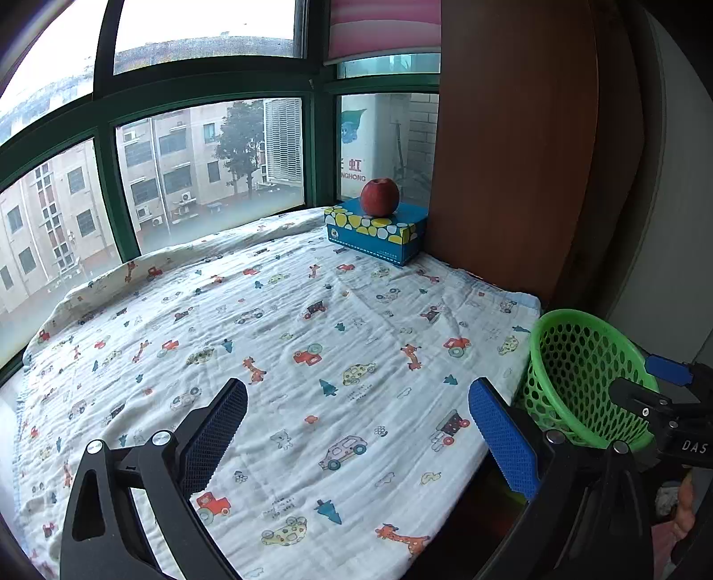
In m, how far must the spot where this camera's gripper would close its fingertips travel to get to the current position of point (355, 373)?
0.226

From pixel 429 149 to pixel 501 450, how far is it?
1316 mm

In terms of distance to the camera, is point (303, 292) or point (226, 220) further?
point (226, 220)

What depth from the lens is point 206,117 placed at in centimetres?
50.2

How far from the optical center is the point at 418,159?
1123mm

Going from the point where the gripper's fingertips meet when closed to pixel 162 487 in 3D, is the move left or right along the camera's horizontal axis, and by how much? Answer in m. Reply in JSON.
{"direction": "left", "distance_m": 0.048}

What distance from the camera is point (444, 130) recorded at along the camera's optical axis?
0.429 m

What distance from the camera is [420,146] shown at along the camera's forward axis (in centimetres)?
110.8

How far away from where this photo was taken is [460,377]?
0.330 metres

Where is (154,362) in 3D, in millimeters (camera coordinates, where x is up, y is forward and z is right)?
(-95, 346, -323)

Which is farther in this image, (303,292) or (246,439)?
(303,292)

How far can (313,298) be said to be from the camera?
479mm

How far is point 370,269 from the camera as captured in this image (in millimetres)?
564

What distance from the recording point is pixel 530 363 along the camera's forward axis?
0.325 metres

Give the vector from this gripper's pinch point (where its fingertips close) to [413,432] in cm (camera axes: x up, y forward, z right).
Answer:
(-10.7, 14.4, 6.4)

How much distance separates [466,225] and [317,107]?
590 millimetres

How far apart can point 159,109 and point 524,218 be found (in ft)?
2.640

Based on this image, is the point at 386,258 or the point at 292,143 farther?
the point at 292,143

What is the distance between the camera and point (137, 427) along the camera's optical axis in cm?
25.0

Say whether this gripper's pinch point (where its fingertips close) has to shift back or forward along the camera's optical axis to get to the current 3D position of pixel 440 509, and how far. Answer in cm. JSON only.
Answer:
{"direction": "forward", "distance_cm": 6.2}

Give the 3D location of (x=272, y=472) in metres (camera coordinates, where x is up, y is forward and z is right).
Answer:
(-0.176, 0.237, -0.086)

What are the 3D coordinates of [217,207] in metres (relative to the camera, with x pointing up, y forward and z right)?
(0.268, 0.661, -0.386)

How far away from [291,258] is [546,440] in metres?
0.602

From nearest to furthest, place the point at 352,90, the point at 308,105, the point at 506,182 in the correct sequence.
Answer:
the point at 506,182, the point at 352,90, the point at 308,105

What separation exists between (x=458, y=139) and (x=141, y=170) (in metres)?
0.701

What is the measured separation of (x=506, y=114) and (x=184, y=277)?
0.738m

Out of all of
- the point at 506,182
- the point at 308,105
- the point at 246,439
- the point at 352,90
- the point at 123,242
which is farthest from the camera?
the point at 308,105
